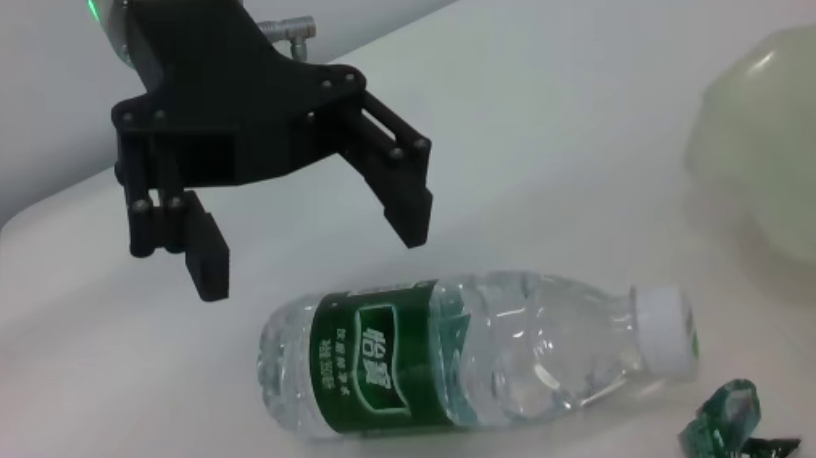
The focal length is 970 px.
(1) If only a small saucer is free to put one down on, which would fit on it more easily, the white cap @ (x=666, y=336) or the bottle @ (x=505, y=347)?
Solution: the white cap
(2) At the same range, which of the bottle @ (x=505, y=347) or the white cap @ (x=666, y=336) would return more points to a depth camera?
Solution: the bottle
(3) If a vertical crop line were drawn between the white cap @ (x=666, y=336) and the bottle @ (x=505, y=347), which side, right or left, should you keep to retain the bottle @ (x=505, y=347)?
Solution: left
